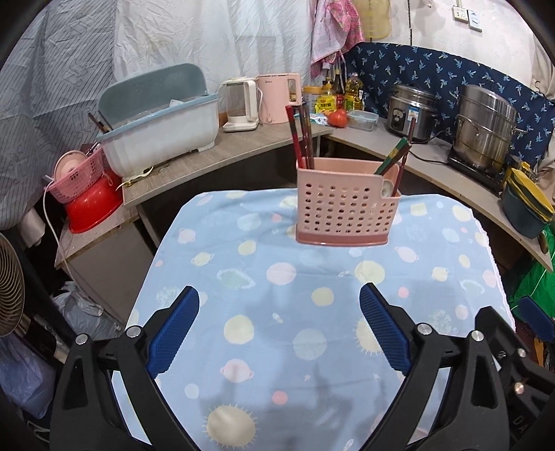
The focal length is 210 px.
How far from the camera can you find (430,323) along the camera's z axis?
9.73 inches

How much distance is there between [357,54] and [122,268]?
165.6cm

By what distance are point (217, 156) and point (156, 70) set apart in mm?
390

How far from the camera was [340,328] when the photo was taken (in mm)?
272

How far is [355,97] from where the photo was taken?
978mm

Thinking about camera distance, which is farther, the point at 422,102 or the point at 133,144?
the point at 422,102

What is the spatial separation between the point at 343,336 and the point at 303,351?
6.1 cm

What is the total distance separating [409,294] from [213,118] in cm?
69.3

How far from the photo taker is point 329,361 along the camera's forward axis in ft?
0.775

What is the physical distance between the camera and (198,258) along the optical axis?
1.257 feet

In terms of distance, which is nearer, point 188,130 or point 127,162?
point 127,162

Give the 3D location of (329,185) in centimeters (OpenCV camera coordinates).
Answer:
(7.9, -6.2, 31.9)

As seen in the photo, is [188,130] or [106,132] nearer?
[106,132]

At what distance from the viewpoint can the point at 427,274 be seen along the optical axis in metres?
0.313

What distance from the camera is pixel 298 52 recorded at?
0.897m

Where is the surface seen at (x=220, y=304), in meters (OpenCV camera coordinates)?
(-0.091, 0.125, 0.311)

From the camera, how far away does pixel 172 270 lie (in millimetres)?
365
